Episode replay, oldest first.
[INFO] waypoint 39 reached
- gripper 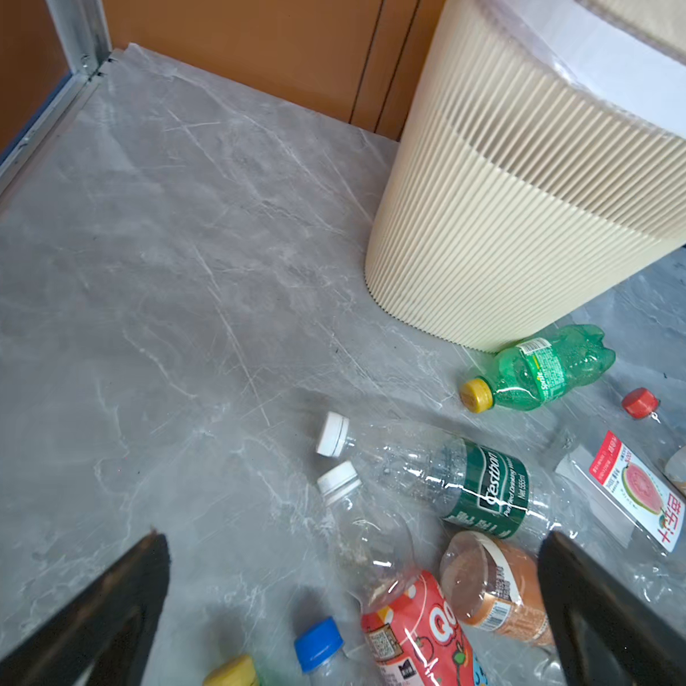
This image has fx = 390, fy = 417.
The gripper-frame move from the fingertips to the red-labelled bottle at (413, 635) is 4 cm to the right, 18 cm down and 8 cm forward.
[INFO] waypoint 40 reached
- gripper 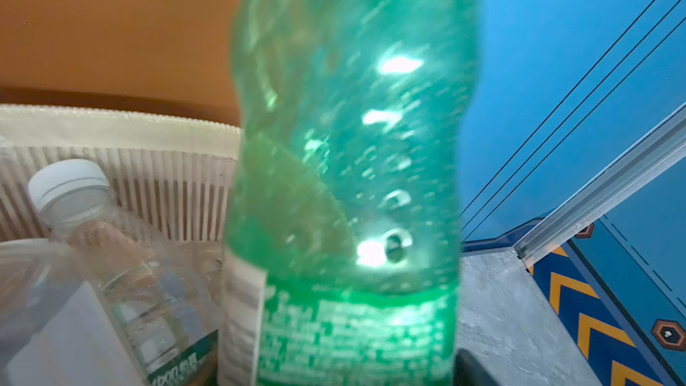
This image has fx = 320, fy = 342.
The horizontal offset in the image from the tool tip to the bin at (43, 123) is 14 cm to the left.
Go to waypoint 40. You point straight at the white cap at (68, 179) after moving 14 cm to the left and 1 cm up.
